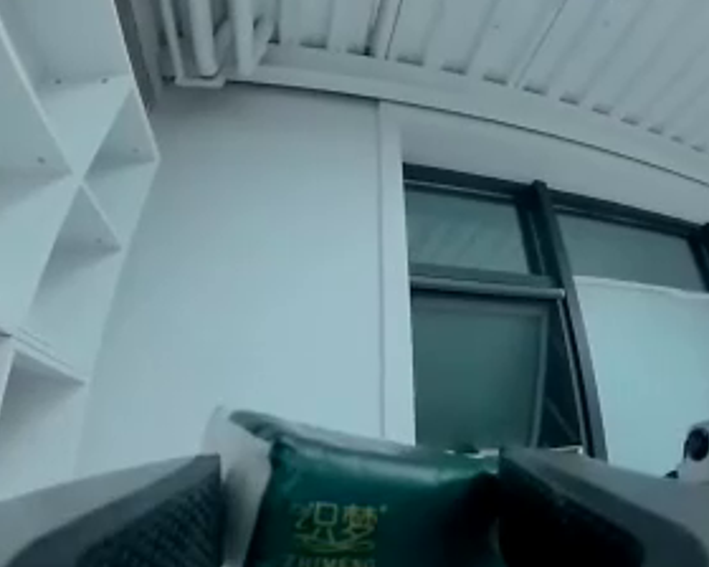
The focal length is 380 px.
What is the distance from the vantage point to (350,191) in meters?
1.432

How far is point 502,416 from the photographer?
5.200 feet

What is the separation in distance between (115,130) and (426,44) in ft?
4.577

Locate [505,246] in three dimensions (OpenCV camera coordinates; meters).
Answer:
(0.788, -0.191, 1.911)

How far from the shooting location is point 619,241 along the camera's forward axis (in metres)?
2.056

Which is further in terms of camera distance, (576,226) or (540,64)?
(576,226)

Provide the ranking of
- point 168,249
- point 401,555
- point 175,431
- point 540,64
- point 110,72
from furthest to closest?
point 540,64 > point 168,249 > point 175,431 > point 110,72 > point 401,555

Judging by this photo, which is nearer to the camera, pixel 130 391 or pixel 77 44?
pixel 77 44

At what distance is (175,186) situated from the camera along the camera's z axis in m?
1.327

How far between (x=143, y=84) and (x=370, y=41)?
1.026 metres

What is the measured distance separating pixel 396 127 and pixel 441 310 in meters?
0.843

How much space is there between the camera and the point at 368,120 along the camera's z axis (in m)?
1.635

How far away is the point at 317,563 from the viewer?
0.081 metres

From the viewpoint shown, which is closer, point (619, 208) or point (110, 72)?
point (110, 72)

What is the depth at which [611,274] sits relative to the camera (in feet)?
6.329

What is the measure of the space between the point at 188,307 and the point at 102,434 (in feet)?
1.478

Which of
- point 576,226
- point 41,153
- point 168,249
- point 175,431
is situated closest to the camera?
point 41,153

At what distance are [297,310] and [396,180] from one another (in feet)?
2.201

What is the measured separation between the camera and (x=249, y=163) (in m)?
1.423

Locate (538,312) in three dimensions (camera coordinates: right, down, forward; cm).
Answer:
(87.9, 14.2, 172.3)

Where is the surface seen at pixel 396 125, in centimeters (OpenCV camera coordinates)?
(18.8, -71.4, 163.6)

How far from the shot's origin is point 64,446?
2.100 feet

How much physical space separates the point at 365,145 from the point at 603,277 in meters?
1.499
